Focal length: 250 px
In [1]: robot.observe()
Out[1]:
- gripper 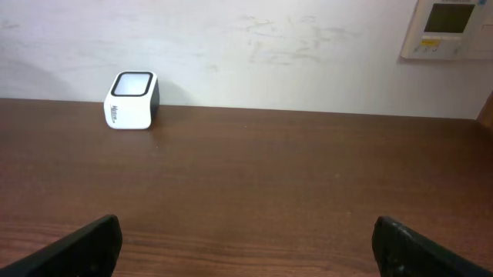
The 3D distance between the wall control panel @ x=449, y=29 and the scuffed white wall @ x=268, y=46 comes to 39 cm.
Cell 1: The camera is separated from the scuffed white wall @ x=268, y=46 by 57 cm.
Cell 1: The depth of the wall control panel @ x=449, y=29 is 54 cm.
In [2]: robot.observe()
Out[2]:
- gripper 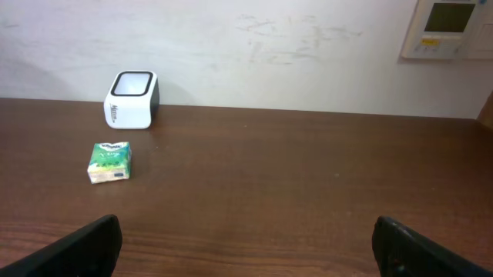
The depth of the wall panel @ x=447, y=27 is 54 cm.
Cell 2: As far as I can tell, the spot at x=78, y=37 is 57 cm from the camera.
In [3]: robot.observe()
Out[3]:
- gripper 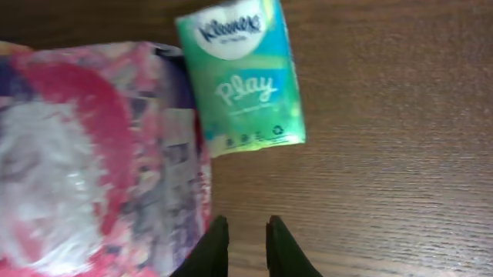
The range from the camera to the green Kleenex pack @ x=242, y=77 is 12 cm.
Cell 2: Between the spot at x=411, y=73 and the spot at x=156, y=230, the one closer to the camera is the spot at x=156, y=230.
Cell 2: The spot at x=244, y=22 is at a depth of 54 cm.
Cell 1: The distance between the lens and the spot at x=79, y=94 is 64 cm.
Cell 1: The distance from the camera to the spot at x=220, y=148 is 47 cm.
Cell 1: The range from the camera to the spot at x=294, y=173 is 41 cm.
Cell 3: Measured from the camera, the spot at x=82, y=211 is 12 cm away.
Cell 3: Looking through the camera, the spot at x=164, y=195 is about 11 cm away.
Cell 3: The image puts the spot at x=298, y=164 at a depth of 15 cm.
